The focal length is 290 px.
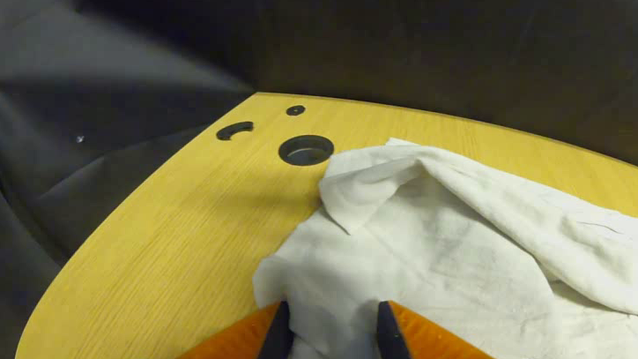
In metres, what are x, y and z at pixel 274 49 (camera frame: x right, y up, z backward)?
(-0.055, 0.176, -0.303)

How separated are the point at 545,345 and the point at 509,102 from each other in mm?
279

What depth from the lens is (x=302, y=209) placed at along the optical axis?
0.699 ft

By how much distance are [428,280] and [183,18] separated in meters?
0.404

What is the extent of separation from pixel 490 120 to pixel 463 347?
307 millimetres

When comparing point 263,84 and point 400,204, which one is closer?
point 400,204

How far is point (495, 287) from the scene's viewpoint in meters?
0.129

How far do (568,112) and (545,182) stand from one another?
0.110m

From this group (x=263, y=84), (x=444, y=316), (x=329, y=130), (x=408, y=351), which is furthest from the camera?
(x=263, y=84)

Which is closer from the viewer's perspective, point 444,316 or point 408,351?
point 408,351

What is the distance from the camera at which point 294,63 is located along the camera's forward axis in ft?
1.042

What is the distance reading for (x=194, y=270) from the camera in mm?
170

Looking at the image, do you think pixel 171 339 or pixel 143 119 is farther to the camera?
pixel 143 119

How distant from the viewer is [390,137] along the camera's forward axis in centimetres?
28.4

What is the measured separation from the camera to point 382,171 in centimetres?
18.3

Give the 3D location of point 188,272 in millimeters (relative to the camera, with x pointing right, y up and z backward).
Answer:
(-91, -71, -169)

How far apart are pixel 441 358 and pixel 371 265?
0.288 feet

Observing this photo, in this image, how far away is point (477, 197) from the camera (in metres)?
0.156

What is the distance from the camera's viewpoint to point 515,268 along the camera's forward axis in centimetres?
13.1

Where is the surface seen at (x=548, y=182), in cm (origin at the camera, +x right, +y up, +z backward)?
(23.1, 0.0, -21.6)

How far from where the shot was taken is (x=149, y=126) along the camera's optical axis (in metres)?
0.400

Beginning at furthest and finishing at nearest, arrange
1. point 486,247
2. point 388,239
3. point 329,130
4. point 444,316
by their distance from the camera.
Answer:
point 329,130 > point 388,239 > point 486,247 > point 444,316

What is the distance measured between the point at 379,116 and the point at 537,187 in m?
0.196
